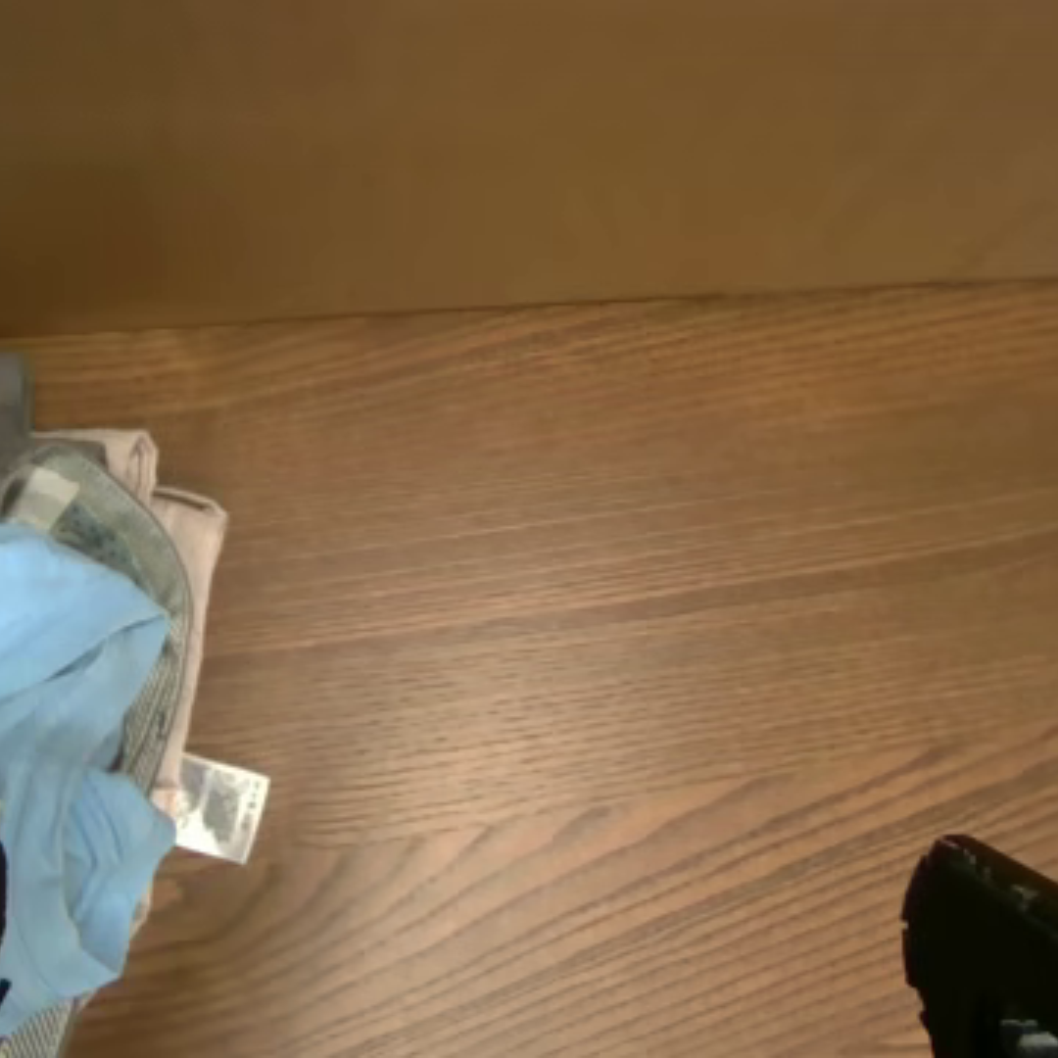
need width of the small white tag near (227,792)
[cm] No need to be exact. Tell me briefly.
It measures about 3 cm.
